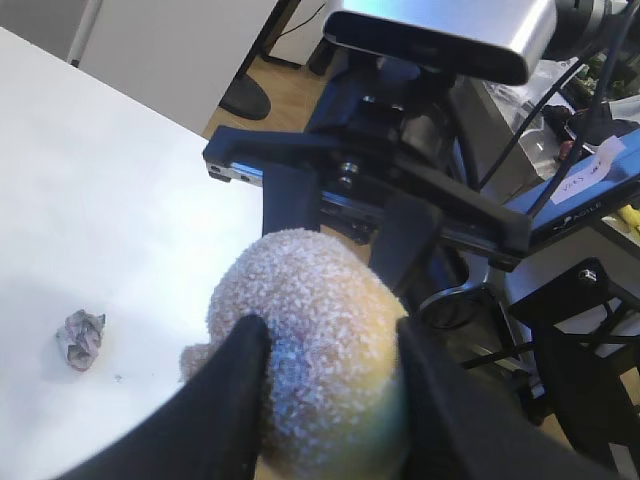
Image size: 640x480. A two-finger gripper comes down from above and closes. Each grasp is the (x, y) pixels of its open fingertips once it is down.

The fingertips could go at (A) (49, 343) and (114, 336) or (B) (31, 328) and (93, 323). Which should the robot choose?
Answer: A

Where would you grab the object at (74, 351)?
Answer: [[44, 326], [112, 355]]

